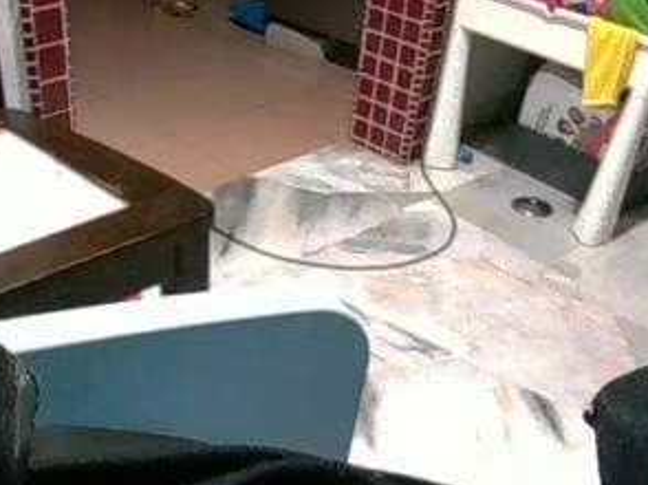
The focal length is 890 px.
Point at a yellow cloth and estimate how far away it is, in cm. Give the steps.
Pixel: (611, 47)
Opposite edges: (606, 106), (614, 22)
Size in pixels = √((614 − 606)² + (106 − 22)²) = 84 px
Actual size ≈ 13.4 cm
Depth = focal length × actual size ÷ size in pixels = 890 × 13.4 ÷ 84 = 142.0 cm
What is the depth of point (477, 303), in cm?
150.5
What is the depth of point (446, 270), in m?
1.576
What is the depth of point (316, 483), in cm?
23.9
